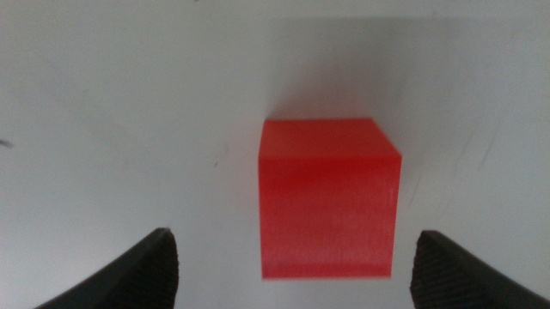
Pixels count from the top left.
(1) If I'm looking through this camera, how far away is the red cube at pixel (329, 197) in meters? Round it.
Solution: 0.13 meters
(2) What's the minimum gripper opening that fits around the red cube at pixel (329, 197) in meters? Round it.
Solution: 0.05 meters
